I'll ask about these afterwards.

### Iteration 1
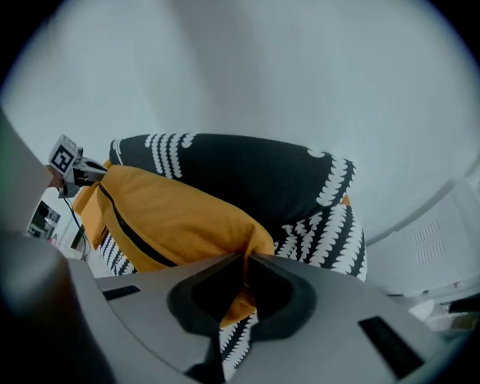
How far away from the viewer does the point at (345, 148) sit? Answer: 211 mm
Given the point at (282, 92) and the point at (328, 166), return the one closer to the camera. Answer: The point at (282, 92)
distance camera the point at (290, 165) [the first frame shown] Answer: 268 mm
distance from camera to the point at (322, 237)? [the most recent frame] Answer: 239 mm

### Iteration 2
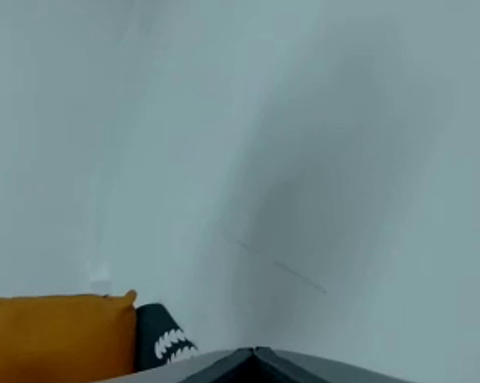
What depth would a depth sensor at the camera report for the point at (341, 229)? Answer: 298 mm
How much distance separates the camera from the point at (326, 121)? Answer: 336 mm
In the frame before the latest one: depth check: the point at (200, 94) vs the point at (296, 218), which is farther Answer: The point at (296, 218)
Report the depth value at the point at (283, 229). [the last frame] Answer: 367 mm
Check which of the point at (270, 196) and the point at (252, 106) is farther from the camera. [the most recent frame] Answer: The point at (252, 106)
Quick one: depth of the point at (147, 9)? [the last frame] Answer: 1061 mm
